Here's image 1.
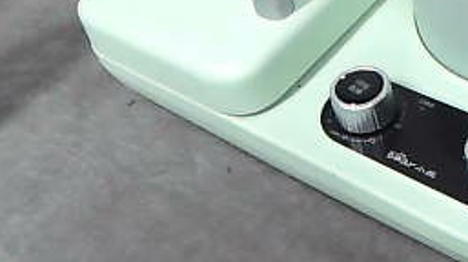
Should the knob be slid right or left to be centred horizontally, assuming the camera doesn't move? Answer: left
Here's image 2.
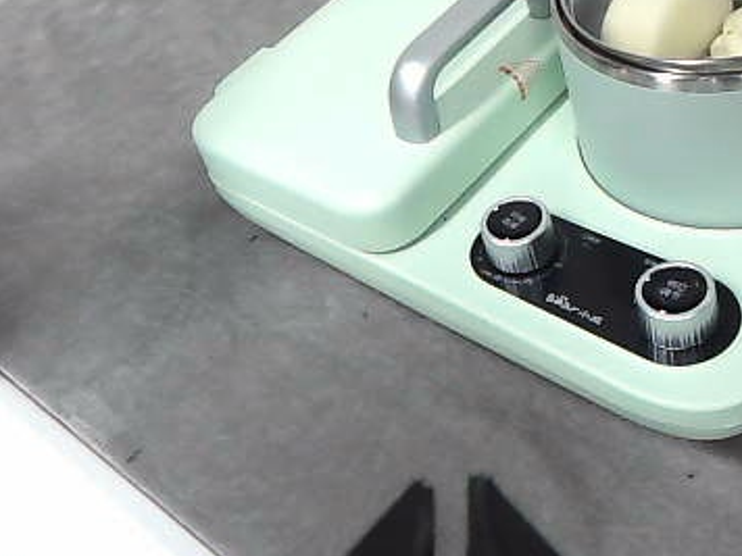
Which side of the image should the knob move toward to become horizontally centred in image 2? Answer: left
